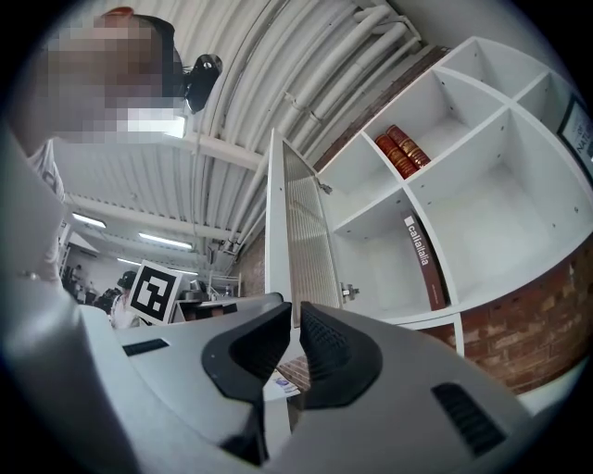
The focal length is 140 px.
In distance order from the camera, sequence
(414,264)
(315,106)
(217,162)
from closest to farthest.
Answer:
(414,264) → (315,106) → (217,162)

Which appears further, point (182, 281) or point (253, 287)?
point (253, 287)

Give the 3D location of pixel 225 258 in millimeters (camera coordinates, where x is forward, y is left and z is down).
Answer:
(3425, 1866, 624)

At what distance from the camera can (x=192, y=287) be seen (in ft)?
0.570

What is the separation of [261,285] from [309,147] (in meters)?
1.717

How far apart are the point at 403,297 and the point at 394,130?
618 millimetres

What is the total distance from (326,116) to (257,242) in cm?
201.3

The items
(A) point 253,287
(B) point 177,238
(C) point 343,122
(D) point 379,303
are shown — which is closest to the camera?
(D) point 379,303

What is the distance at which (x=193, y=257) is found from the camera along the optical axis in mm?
3438

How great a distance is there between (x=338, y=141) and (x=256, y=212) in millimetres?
1281

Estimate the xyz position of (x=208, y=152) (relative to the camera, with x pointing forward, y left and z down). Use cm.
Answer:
(117.4, 89.8, -85.2)

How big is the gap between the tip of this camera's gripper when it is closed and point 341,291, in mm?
330

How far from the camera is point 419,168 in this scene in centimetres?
30.8

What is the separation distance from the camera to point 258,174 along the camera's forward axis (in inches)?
51.34

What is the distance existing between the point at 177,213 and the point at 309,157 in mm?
2626

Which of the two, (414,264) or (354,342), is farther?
(414,264)

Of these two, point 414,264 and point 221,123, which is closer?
point 414,264

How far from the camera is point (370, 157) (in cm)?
54.0

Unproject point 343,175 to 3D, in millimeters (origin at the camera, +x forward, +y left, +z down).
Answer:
(631, -227, -291)

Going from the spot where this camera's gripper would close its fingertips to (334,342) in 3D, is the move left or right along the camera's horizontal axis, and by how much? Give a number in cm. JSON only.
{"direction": "right", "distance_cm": 2.8}

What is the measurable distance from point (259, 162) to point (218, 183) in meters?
0.822

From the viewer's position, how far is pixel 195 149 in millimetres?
1080

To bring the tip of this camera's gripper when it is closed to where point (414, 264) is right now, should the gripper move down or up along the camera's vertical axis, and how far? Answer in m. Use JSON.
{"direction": "down", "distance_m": 0.052}

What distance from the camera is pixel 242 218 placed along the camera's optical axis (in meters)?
1.875

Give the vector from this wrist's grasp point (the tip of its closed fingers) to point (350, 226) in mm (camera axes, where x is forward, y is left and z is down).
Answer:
(352, -192, -83)

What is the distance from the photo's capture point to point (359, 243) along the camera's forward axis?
0.556 m

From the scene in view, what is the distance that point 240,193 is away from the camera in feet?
6.604
